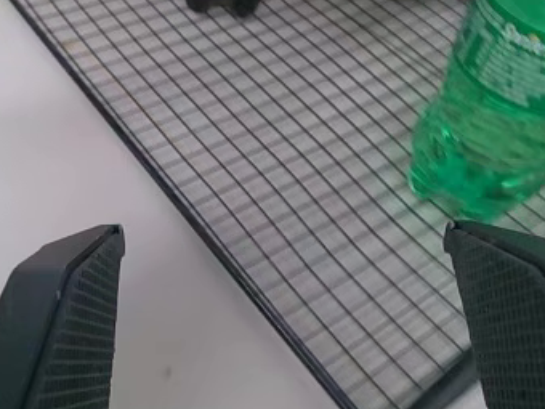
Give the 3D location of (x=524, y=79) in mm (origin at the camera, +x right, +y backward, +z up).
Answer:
(89, -229, 44)

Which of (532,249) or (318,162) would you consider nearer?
(532,249)

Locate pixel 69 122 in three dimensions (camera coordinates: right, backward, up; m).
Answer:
(-0.097, -0.295, 0.039)

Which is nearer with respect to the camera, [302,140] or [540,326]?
[540,326]

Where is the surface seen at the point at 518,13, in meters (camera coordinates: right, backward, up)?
(0.083, -0.218, 0.064)

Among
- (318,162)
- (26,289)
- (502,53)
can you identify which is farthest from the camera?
(318,162)

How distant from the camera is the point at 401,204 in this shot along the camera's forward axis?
0.991 feet

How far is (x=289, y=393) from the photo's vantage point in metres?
0.23

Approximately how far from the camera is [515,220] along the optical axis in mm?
302

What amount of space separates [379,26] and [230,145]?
144mm

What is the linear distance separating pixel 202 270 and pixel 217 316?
0.02 m

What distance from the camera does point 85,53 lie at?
0.33m

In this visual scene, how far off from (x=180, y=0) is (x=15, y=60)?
109 millimetres

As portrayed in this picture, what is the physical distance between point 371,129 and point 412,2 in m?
0.12

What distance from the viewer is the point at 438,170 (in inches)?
10.93

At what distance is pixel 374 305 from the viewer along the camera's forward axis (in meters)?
0.26

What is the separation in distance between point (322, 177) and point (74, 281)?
0.769 feet

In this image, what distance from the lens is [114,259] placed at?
9.9 cm

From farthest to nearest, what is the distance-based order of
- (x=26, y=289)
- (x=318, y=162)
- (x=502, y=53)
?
(x=318, y=162)
(x=502, y=53)
(x=26, y=289)

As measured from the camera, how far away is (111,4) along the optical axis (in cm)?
36.2

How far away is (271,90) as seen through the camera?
1.108 ft

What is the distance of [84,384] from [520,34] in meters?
0.20

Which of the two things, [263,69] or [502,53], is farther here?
[263,69]
